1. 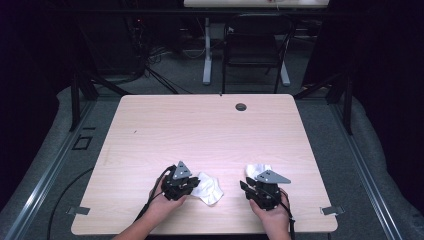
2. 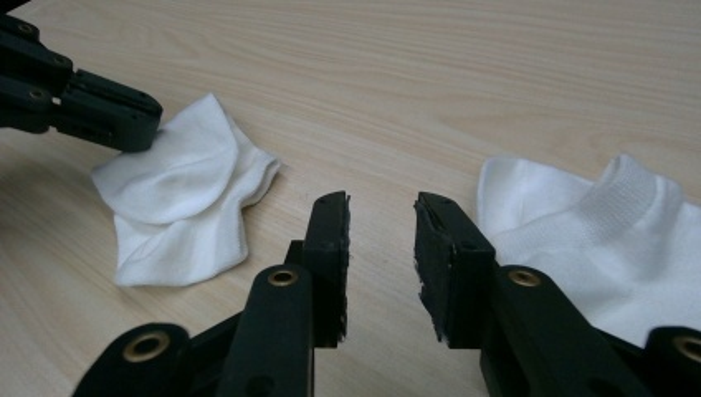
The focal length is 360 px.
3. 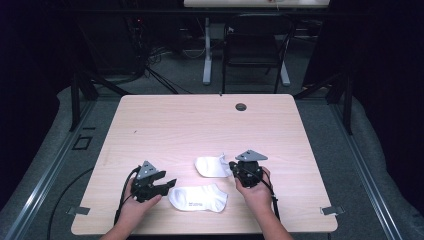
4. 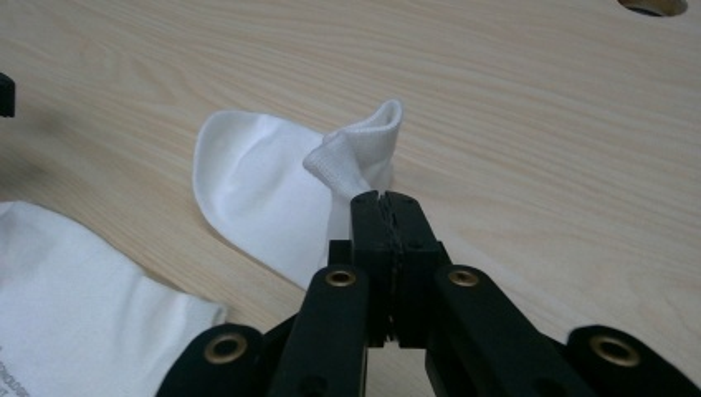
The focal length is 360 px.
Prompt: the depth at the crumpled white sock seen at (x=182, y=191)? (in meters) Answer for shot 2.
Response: Estimated at 0.188 m.

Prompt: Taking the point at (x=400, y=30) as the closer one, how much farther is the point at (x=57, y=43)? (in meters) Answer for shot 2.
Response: Around 0.061 m, I think.

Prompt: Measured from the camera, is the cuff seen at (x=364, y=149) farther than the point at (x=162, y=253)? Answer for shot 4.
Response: No.

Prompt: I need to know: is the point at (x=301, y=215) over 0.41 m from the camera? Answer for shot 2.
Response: No.

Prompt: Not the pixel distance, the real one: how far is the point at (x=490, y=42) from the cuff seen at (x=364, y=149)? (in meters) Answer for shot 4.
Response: Roughly 0.205 m.

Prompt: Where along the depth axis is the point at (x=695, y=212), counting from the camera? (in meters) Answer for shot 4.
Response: 0.177 m or so.

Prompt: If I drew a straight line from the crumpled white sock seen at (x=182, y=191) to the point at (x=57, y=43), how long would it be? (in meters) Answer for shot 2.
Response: Looks like 0.269 m.

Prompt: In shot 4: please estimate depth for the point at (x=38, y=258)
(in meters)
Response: Roughly 0.172 m from the viewpoint.

